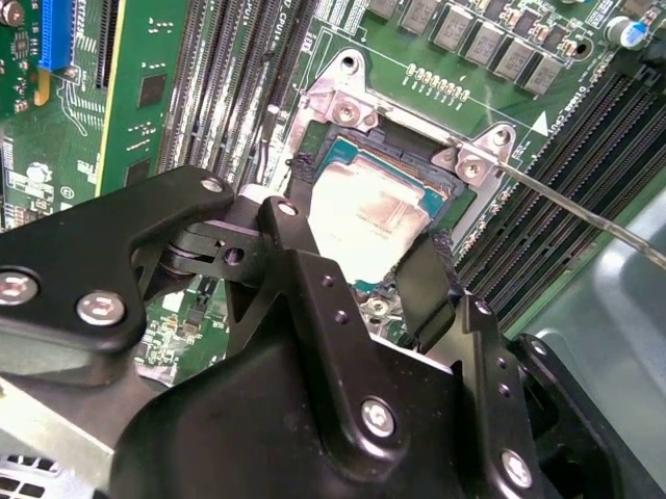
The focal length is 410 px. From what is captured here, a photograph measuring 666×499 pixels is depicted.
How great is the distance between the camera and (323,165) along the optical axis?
0.141 meters

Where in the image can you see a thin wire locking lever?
[588,215]

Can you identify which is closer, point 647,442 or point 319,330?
point 319,330

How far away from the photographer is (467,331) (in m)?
0.104

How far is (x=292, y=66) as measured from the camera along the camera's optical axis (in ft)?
0.424

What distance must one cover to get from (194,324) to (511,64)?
16.9 centimetres

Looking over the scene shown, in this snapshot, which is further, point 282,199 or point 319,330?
point 282,199

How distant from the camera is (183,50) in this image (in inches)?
4.93

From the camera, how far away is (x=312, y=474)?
0.057 meters

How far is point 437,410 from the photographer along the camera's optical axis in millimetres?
79

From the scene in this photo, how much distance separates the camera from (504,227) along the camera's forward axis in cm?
15.4

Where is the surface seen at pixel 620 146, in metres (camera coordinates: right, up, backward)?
(0.095, 0.033, -0.134)

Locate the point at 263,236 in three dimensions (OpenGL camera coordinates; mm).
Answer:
(-18, 3, -108)

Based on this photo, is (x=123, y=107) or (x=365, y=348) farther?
(x=123, y=107)

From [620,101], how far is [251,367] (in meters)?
0.136

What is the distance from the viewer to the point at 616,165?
5.42 inches

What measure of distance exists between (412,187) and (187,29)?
0.280 ft

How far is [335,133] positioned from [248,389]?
3.81 inches
